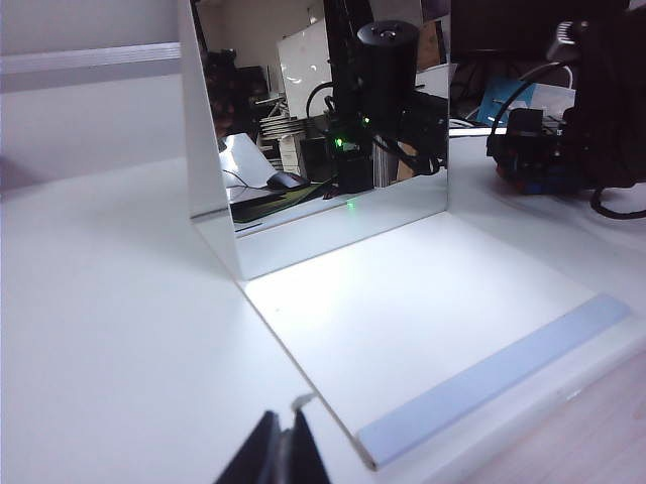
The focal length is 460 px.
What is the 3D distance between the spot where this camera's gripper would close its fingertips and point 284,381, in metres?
0.15

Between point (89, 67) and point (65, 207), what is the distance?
195mm

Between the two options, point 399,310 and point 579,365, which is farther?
point 399,310

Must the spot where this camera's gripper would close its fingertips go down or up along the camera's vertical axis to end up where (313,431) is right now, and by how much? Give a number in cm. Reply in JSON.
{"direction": "down", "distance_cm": 4.9}

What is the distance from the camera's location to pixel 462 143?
56.2 cm

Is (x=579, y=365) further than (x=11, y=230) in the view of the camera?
No

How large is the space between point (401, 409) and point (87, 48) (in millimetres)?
534

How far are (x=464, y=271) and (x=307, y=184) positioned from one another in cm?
12.7

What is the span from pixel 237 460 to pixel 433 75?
322 mm

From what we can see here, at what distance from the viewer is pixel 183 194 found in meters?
0.44

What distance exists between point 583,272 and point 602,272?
13 millimetres

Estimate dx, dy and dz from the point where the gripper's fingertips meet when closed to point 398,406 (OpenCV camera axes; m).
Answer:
(0.042, 0.042, 0.129)

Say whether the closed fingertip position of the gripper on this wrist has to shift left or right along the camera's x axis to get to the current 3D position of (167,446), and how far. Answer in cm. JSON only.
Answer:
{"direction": "left", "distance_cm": 6.5}

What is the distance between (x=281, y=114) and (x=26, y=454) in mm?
220

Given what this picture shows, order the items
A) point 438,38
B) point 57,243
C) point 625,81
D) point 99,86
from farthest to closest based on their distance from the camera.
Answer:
point 99,86, point 57,243, point 438,38, point 625,81

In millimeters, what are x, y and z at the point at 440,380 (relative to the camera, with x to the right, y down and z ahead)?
(57, 71, 238)

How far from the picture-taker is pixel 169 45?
21.96 inches

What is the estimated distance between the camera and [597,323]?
0.28 metres

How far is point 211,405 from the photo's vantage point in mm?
226

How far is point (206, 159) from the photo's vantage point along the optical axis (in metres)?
0.28

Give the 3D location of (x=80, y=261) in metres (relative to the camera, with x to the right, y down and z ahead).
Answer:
(-0.186, 0.014, 0.342)

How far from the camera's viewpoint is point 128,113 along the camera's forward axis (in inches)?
22.03

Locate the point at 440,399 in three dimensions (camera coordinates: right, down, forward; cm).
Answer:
(5.4, 7.8, 22.7)

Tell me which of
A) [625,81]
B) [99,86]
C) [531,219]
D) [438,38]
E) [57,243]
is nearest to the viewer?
[625,81]

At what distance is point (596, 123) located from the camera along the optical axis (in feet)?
1.08

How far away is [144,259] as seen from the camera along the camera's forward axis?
13.55 inches

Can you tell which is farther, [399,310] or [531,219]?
[531,219]
